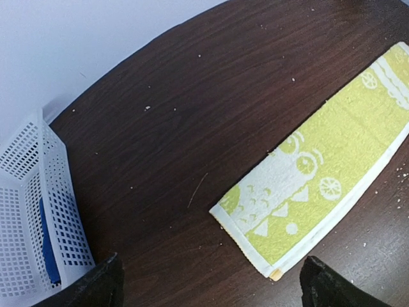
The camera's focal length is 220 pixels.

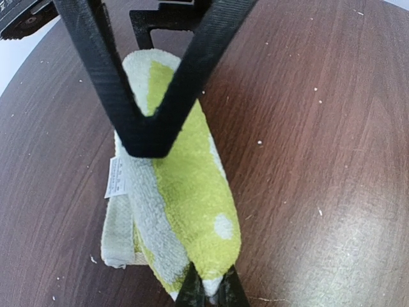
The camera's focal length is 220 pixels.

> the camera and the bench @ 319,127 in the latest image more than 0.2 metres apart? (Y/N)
N
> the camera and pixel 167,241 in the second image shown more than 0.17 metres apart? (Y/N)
N
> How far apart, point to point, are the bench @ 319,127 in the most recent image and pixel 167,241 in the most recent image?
Best guess: 0.12 metres.
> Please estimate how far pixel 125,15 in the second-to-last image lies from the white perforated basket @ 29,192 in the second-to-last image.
Best guess: 0.44 metres.
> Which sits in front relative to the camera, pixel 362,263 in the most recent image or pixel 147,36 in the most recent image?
It's pixel 362,263 in the most recent image.
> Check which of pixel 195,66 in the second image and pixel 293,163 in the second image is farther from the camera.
Pixel 293,163 in the second image is the more distant one.
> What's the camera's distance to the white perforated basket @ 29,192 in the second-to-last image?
About 0.37 metres.
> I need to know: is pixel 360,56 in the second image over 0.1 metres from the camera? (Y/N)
Y
